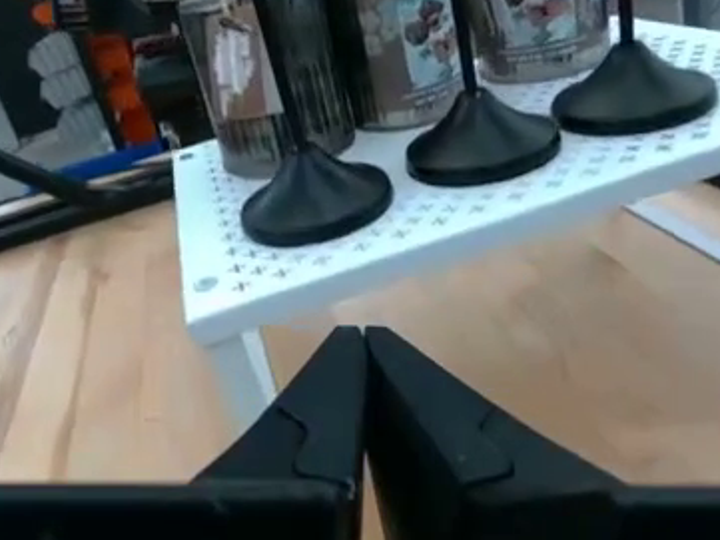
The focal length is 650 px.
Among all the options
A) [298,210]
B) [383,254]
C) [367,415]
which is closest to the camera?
[367,415]

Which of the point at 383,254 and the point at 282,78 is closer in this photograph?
the point at 383,254

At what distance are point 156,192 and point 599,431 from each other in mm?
557

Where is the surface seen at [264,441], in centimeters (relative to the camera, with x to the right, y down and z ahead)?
(-1.0, 1.8, 6.7)

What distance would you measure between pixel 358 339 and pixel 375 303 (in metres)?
0.368

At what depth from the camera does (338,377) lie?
0.085m

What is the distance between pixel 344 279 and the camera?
0.242m

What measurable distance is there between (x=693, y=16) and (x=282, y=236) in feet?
10.293

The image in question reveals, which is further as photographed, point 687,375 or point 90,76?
point 90,76

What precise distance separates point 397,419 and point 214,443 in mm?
320

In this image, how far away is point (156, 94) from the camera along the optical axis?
2.185ft

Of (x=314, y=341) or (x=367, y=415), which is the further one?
(x=314, y=341)

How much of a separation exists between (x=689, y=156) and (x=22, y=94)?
4.329 metres

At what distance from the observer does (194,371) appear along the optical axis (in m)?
0.440

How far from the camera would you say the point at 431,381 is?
85 millimetres

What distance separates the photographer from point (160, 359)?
0.460 meters

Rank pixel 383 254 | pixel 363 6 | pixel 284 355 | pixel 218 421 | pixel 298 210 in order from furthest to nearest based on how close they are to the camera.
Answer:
pixel 284 355, pixel 218 421, pixel 363 6, pixel 298 210, pixel 383 254

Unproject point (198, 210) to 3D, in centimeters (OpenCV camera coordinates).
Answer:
(-8.3, -3.0, 32.3)

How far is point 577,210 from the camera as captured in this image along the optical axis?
257mm

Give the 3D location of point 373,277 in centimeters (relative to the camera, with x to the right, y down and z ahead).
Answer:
(0.4, 0.3, 24.5)

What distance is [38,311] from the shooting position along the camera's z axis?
0.564 meters

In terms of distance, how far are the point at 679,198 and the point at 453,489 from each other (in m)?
0.503

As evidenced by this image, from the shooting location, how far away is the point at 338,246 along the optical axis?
259 mm
